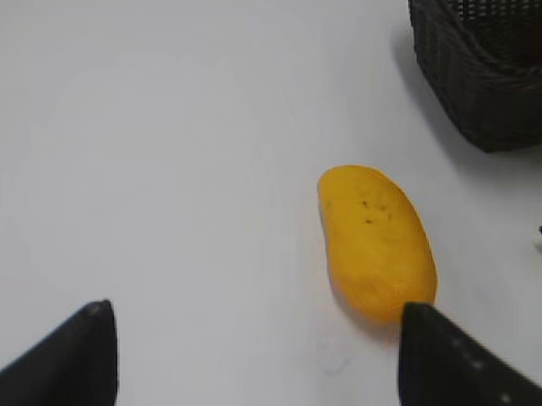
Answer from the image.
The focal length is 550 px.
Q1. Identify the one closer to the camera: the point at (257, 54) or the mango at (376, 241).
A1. The mango at (376, 241).

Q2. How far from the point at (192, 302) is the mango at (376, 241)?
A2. 121 millimetres.

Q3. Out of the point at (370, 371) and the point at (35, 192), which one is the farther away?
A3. The point at (35, 192).

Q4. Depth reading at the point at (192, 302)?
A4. 348 millimetres.

